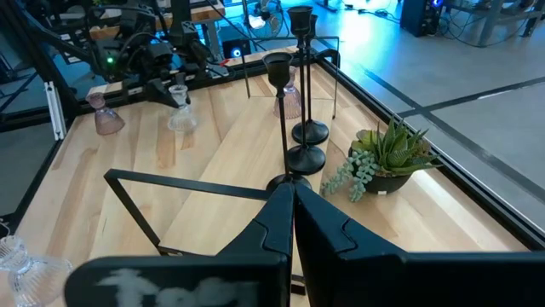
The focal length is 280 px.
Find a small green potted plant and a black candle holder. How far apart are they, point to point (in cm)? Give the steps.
Small green potted plant: pixel (388, 154), depth ≈ 39.2 cm
Black candle holder: pixel (277, 60), depth ≈ 35.9 cm
Difference across the image ≈ 20.0 cm
Depth difference = 39.2 - 35.9 = 3.3 cm
Straight-line distance = √(difference across the image² + depth difference²) = √(20.0² + 3.3²) = 20.3 cm
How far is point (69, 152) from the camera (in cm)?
63.7
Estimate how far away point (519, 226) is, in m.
0.370
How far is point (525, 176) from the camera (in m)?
1.506
